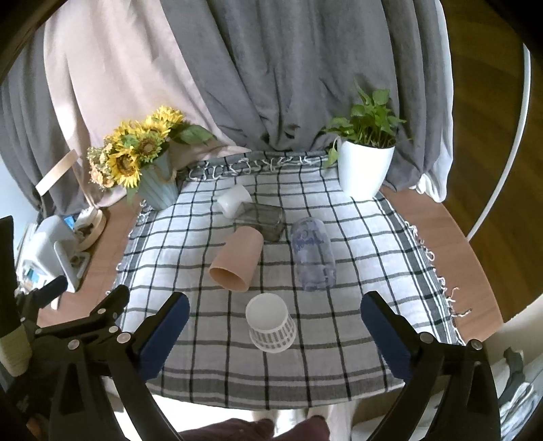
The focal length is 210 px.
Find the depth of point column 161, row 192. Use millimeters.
505
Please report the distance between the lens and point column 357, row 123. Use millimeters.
376
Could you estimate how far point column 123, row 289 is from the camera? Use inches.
5.7
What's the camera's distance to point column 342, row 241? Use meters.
0.416
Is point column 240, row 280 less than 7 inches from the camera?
Nope.
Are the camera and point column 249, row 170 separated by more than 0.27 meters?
Yep.
